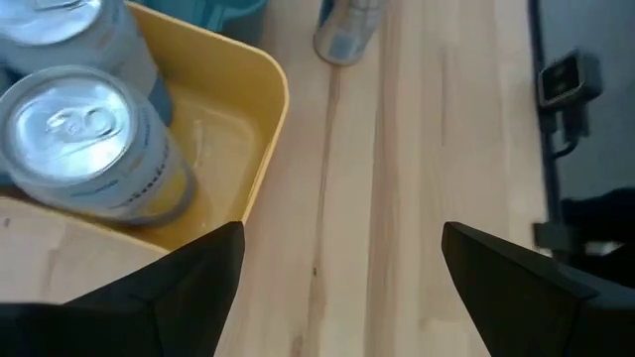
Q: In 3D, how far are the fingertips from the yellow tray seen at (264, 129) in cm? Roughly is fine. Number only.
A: 18
